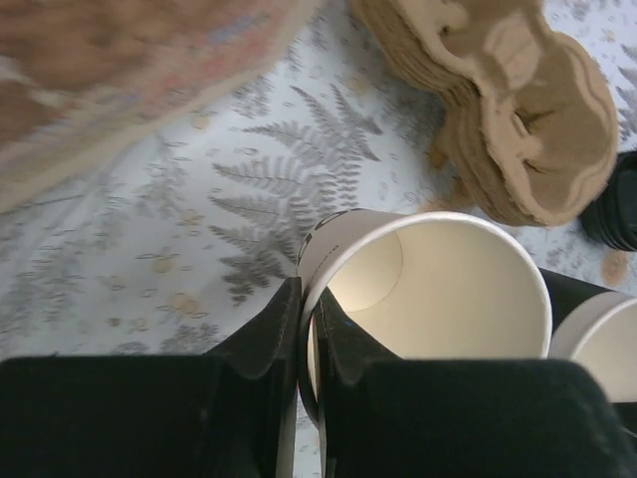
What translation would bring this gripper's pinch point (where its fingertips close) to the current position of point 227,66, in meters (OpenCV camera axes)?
(-0.037, -0.099, 0.029)

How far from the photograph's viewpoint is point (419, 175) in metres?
0.290

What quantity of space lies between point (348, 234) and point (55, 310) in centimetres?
17.9

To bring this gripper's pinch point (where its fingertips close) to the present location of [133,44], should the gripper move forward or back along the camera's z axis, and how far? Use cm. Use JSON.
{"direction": "back", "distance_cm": 4.6}

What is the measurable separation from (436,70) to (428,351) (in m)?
0.149

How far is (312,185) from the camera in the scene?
0.855 feet

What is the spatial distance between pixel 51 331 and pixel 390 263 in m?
0.193

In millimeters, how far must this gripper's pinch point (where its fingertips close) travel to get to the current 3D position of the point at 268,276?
109

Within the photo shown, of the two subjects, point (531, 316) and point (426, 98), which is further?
point (426, 98)

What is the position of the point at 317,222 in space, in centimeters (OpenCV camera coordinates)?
(0.4, -1.3, 26.4)

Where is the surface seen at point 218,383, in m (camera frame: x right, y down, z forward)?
(-0.009, 0.014, 0.040)

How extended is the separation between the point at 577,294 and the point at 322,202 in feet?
0.528

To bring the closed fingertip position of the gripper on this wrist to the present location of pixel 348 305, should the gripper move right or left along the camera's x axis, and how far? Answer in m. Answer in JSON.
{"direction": "right", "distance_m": 0.023}

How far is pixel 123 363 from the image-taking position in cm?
3.4

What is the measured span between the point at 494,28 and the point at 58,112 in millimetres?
225

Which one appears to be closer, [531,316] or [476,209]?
[531,316]

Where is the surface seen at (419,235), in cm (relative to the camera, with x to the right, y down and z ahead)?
(5.1, -0.3, 18.5)

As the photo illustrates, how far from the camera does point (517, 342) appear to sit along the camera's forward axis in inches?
5.52

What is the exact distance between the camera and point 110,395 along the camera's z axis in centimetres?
3.2

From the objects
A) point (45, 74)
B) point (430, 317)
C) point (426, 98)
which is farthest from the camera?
point (426, 98)

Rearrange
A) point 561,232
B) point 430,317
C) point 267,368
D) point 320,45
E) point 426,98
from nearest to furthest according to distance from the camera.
point 267,368
point 430,317
point 320,45
point 426,98
point 561,232

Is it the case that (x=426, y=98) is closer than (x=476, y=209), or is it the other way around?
(x=426, y=98)

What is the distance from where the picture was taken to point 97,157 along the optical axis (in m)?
0.202

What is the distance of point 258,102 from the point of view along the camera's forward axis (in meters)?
0.243

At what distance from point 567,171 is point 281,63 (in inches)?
7.91

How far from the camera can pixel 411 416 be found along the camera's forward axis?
3.3 cm

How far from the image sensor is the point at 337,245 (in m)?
0.129
